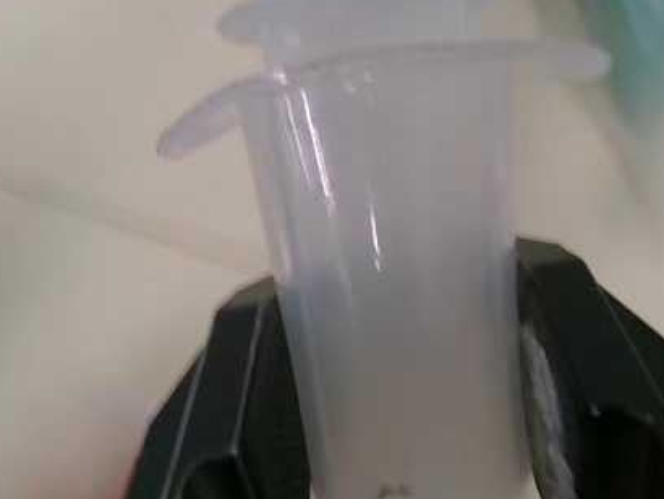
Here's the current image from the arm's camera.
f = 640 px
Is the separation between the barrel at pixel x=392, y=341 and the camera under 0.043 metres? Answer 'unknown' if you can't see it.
No

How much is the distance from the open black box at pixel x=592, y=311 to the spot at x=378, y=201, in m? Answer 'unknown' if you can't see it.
unknown

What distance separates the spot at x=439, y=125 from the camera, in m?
0.074 metres

